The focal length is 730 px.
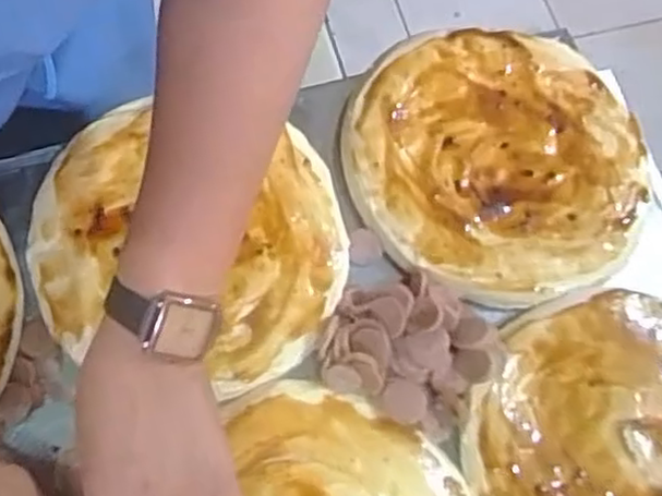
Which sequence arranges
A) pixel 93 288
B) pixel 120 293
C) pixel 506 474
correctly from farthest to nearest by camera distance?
pixel 506 474 > pixel 93 288 > pixel 120 293

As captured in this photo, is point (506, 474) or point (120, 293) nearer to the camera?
point (120, 293)

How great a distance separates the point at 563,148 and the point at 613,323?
0.12 metres

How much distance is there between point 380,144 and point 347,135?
23mm

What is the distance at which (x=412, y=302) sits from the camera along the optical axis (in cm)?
48.4

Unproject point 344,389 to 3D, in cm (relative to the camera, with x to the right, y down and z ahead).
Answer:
(0.4, 8.5, 48.0)

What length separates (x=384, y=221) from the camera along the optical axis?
1.633 feet

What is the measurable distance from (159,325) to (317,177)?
7.26 inches

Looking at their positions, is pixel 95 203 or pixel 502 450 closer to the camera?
pixel 95 203

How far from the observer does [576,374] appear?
1.677 feet

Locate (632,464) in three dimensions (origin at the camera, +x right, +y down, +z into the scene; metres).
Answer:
(0.174, 0.125, 0.507)

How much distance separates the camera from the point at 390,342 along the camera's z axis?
48.2 centimetres

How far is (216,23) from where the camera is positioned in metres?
0.31

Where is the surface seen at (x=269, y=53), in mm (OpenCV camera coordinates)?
(-28, -88, 323)

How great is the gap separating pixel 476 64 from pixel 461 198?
9.9cm

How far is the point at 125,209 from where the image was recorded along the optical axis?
0.46 m

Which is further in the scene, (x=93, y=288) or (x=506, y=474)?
(x=506, y=474)

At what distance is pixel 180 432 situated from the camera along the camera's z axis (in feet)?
1.19

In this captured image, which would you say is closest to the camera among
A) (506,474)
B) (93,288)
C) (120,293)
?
(120,293)

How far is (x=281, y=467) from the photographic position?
0.46m

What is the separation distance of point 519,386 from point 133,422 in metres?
0.26

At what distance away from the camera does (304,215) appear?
48.3cm

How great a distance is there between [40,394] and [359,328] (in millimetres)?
201
